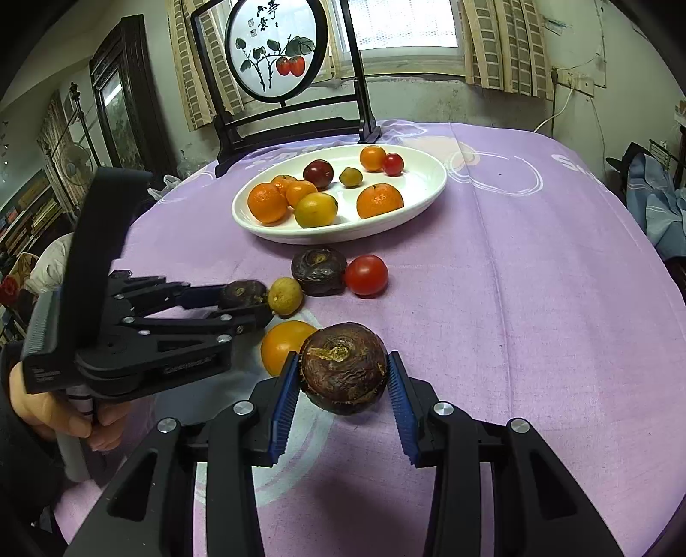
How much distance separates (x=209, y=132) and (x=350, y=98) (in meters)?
1.176

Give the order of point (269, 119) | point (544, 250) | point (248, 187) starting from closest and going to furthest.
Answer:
point (544, 250) < point (248, 187) < point (269, 119)

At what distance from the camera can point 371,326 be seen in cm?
17.6

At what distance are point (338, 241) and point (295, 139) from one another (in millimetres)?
398

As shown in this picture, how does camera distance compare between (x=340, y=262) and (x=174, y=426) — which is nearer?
(x=174, y=426)

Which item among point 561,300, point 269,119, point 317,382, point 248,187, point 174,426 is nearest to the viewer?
point 174,426

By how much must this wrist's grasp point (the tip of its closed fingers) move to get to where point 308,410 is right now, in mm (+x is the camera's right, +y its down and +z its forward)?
(-22, 33, 13)

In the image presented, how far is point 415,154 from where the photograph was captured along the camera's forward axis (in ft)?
1.035

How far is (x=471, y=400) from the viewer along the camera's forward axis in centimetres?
12.7

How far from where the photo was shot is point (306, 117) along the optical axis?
99.6cm

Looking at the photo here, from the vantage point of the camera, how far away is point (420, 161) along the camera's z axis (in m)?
0.307

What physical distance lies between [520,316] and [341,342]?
13.2 centimetres

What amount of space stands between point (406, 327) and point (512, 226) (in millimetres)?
158

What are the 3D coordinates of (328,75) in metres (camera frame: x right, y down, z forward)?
(-0.067, -0.887, 0.813)

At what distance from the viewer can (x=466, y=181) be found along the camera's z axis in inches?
11.17

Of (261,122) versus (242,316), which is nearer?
(242,316)

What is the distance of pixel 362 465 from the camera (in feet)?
0.380

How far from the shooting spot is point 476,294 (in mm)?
177

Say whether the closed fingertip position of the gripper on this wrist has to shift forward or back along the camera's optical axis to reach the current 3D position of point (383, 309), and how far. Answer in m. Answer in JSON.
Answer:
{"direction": "forward", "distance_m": 0.055}

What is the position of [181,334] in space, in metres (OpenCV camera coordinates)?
(-0.088, 0.023, 0.121)

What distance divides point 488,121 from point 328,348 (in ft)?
3.723

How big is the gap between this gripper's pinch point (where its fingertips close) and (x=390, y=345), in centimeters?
4.4

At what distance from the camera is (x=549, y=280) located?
16.6 cm

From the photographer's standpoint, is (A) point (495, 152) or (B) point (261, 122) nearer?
(A) point (495, 152)

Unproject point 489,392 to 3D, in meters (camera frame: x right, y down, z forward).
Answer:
(0.083, 0.058, 0.128)

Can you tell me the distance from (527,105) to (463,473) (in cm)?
119.6

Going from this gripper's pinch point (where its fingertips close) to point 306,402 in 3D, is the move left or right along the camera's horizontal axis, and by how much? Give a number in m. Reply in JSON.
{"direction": "left", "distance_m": 0.023}
